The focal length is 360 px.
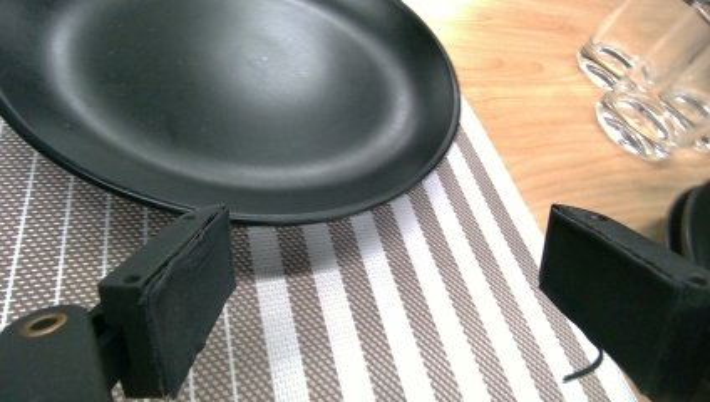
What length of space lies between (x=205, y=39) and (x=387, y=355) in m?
0.182

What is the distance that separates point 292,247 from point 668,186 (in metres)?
0.272

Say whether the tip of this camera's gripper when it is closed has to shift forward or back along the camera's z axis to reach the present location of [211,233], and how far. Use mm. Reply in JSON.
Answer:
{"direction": "back", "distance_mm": 33}

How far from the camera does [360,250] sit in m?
0.159

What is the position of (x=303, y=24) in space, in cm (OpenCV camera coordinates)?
(-3.1, -11.0, 22.6)

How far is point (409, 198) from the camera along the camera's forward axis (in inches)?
7.18

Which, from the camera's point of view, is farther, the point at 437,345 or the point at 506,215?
the point at 506,215

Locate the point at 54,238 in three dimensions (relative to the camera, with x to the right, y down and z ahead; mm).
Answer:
(-106, 14, 127)

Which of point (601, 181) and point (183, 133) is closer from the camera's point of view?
point (183, 133)

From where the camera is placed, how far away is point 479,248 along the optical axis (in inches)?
6.98

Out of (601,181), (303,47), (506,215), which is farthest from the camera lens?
(601,181)

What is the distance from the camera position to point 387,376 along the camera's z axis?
13.3 centimetres

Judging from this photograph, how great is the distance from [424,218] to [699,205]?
0.467 ft

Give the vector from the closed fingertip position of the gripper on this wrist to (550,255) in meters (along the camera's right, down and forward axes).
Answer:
(0.039, 0.007, -0.021)

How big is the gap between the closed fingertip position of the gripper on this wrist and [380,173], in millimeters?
54

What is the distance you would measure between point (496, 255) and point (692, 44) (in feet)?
0.600

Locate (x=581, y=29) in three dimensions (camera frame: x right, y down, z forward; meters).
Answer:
(0.235, -0.175, 0.369)

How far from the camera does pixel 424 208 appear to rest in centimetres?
18.1

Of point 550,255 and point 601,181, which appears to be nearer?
point 550,255

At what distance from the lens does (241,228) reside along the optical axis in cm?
14.9

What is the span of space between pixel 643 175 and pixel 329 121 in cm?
22.9

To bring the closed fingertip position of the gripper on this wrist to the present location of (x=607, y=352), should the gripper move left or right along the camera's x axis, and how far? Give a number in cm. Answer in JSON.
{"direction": "right", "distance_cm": 4.3}

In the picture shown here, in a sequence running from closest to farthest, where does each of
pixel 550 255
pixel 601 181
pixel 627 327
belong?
pixel 627 327, pixel 550 255, pixel 601 181

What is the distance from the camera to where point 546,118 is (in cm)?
25.9

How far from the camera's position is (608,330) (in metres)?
0.075

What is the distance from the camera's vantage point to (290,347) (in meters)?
0.129

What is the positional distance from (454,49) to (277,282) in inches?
8.90
